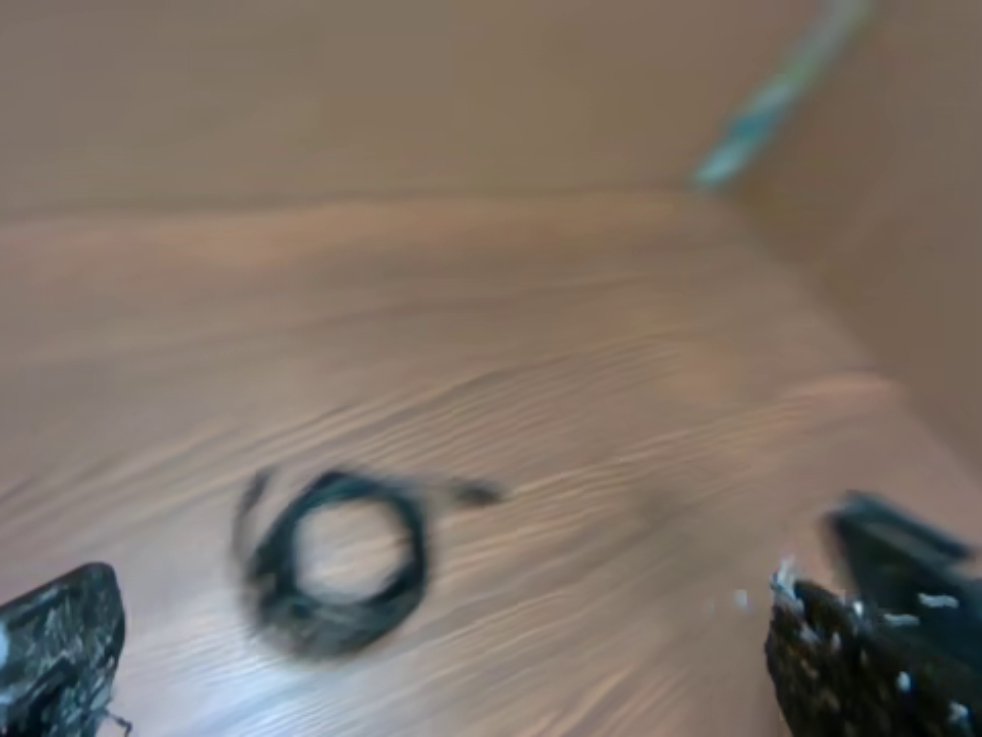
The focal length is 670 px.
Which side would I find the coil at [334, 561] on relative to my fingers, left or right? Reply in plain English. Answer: With respect to the fingers, the coil at [334, 561] is located on the left.
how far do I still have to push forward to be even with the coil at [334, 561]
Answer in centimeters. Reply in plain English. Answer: Along the tool axis, the coil at [334, 561] sits beyond the tool tip by 30.1 centimetres.
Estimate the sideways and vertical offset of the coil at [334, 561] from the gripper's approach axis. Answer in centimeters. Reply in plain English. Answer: The alignment correction needed for the coil at [334, 561] in the end effector's frame is 8.7 centimetres to the left and 26.6 centimetres down.
